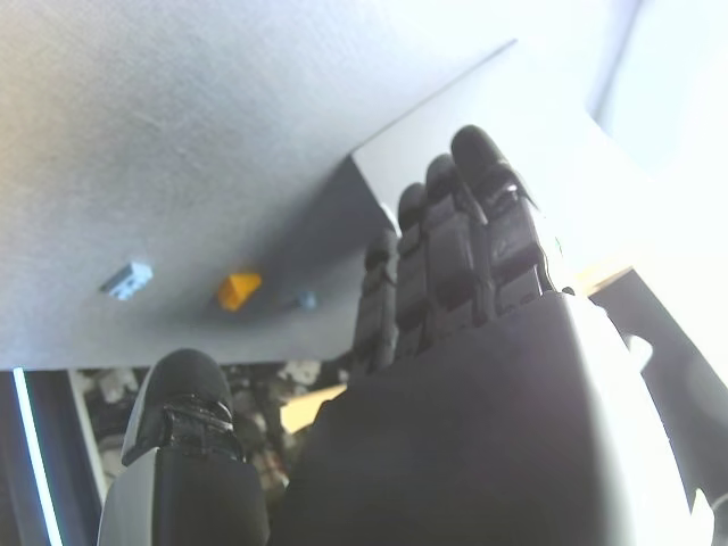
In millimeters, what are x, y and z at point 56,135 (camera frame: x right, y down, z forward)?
(-155, -72, 170)

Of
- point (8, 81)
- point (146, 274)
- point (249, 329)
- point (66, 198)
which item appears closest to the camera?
point (8, 81)

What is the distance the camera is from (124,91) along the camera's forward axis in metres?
0.167

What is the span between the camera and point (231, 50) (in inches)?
6.84

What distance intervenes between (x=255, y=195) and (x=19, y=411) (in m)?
0.514

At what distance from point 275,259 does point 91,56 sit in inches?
8.97

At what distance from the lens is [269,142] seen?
9.20 inches

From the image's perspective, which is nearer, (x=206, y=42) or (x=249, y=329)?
(x=206, y=42)

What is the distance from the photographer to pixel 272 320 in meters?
0.504

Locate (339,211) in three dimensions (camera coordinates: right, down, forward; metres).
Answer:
(-0.046, -0.073, 0.343)

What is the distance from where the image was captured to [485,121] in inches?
9.89

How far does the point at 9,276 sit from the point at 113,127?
13.7cm

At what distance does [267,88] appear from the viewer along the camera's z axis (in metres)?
0.200

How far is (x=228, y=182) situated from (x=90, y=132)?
80 mm

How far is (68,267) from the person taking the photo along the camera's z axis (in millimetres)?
248

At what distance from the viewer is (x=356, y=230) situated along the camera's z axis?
39.1 centimetres

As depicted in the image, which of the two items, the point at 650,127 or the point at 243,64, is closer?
the point at 243,64

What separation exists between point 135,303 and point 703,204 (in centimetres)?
54.5

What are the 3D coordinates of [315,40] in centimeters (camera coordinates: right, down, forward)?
(-3.7, -12.7, 18.9)

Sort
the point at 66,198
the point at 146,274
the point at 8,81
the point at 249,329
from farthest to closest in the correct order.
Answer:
1. the point at 249,329
2. the point at 146,274
3. the point at 66,198
4. the point at 8,81

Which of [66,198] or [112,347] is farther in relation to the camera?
[112,347]

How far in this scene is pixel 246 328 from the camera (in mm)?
485

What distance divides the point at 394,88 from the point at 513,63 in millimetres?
84
